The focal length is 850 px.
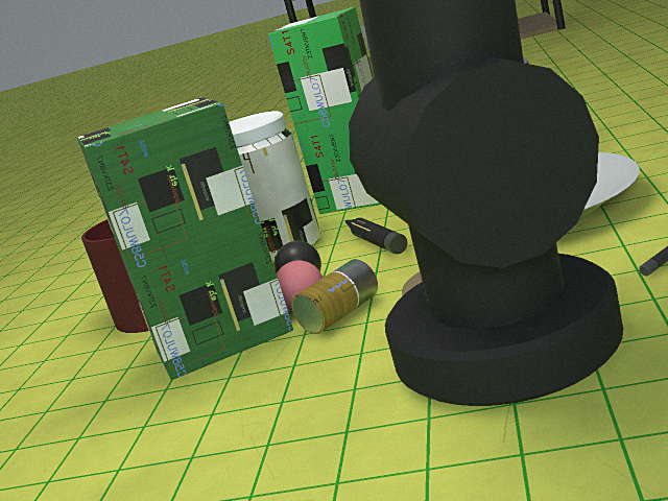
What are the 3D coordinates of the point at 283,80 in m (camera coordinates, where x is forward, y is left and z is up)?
(0.859, 0.051, 0.172)

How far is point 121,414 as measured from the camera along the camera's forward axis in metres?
0.58

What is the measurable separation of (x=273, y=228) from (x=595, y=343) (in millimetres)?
378

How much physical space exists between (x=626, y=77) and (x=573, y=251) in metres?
0.58

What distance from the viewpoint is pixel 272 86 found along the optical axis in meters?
2.03

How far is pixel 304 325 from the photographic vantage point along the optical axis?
624 millimetres

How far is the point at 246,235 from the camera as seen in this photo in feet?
1.99

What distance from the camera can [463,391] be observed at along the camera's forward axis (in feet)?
1.53

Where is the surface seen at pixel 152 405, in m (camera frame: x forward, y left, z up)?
(0.581, 0.124, -0.106)

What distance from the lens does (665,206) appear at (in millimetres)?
671

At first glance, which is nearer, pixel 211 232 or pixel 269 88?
pixel 211 232

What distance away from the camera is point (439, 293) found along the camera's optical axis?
0.49m

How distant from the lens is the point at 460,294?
477 millimetres

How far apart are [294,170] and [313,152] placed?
105 mm

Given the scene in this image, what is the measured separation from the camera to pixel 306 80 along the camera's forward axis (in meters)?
0.85

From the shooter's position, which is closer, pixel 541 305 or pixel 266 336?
pixel 541 305

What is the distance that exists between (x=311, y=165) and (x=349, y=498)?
51.0 centimetres

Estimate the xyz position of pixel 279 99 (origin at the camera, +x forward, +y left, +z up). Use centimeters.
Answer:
(178.8, 11.6, 31.8)

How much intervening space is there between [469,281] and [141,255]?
9.31 inches

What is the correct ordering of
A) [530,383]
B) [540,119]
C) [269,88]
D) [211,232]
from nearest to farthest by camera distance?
1. [540,119]
2. [530,383]
3. [211,232]
4. [269,88]

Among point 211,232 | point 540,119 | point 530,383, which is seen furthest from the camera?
point 211,232

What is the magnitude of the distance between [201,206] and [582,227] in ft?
0.99
